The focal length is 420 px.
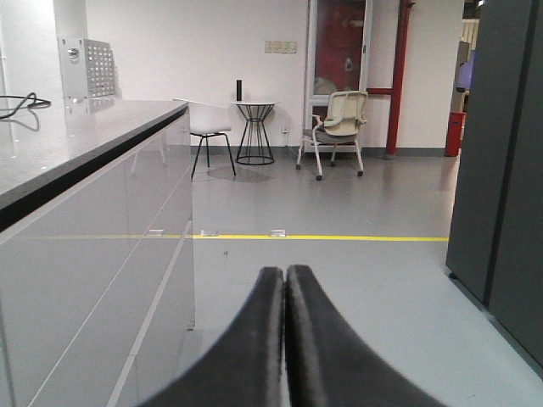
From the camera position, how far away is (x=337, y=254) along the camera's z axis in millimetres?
2521

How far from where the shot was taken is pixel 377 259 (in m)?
2.48

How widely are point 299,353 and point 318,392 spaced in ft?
0.07

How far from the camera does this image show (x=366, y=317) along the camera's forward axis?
1.89 metres

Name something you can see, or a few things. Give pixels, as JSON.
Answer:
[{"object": "small table", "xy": [254, 128]}]

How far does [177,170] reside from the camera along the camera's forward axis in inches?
52.47

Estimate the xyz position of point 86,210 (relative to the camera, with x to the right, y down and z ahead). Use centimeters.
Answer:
(-25.9, 3.8, 62.1)

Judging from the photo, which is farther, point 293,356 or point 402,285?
point 402,285

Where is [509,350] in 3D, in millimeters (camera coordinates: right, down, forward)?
(985, 659, 1678)

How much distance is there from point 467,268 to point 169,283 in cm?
153.9

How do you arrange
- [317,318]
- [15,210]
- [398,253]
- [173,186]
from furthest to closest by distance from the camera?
[398,253] > [173,186] > [15,210] > [317,318]

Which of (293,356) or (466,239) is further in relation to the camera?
(466,239)

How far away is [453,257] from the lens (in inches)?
87.55

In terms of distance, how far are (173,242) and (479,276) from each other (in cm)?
147.9

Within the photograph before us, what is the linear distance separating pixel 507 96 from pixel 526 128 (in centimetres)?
18.8

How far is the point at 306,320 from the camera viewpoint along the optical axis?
0.09 m

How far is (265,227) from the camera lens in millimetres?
2948

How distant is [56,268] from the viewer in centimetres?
52.9
